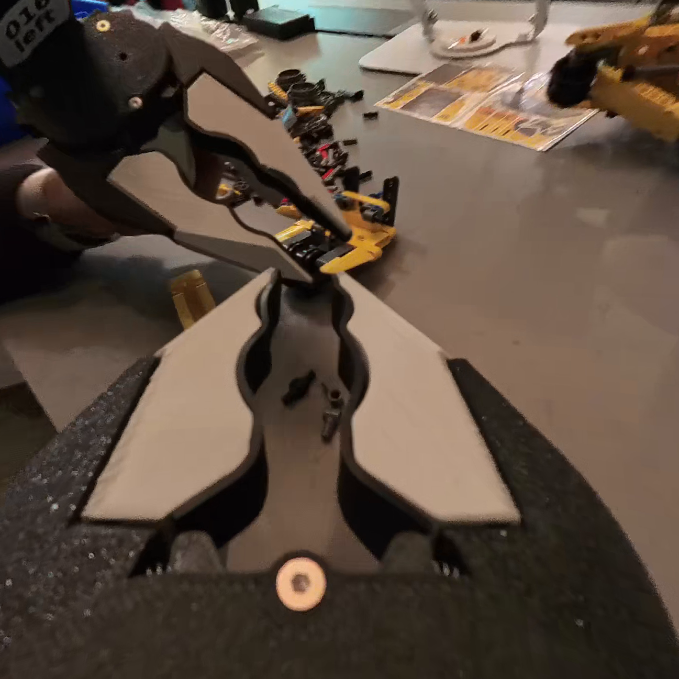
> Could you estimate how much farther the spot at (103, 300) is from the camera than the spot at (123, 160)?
4.5 inches
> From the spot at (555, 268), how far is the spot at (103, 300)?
12.0 inches
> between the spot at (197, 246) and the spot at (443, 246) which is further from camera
The spot at (443, 246)
